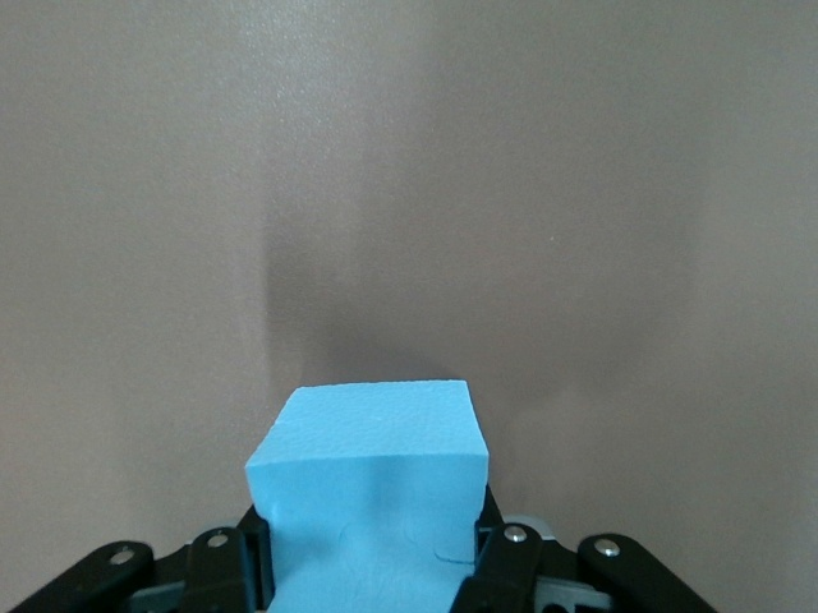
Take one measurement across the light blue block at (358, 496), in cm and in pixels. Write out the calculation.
Real span ≈ 5.7 cm
Edge pixels: (252, 496), (483, 496)
Apparent span = 483 - 252 = 231 px
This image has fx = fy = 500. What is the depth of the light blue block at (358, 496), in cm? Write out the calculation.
Distance from the camera = focal length × real span / apparent span = 500 × 5.7 / 231 = 12.3 cm
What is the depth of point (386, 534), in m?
0.12
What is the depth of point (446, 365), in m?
0.18
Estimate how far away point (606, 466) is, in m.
0.18
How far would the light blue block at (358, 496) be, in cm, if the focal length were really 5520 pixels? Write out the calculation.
Distance from the camera = focal length × real span / apparent span = 5520 × 5.7 / 231 = 136.2 cm
